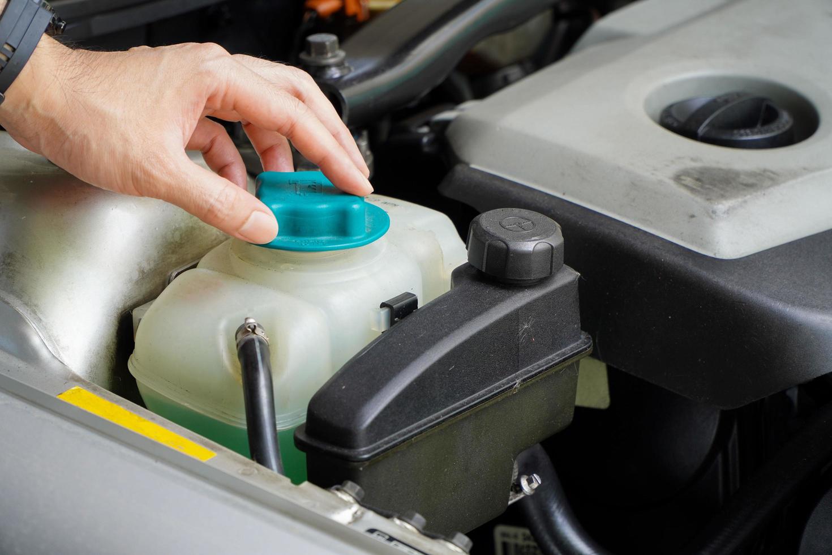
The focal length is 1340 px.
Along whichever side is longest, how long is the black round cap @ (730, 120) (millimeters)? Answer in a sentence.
The longest visible dimension of the black round cap @ (730, 120) is 88 millimeters.
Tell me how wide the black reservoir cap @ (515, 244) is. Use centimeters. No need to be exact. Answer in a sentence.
A grasp on the black reservoir cap @ (515, 244) requires a jaw opening of about 5 centimeters.
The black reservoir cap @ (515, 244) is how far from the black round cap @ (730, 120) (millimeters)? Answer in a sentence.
The segment joining the black round cap @ (730, 120) and the black reservoir cap @ (515, 244) has a length of 264 millimeters.
